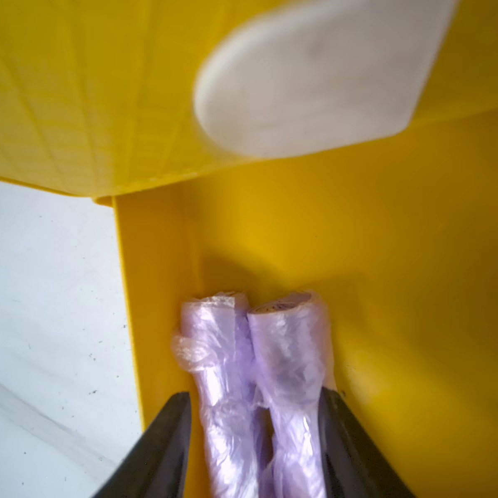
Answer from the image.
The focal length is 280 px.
1. Which ways, and how much each, should the gripper shift so its fingertips land on the lilac roll at (289, 324), in m? Round it. Leave out the unit. Count right and down and forward as positive.
0.01, -0.01, 0.03
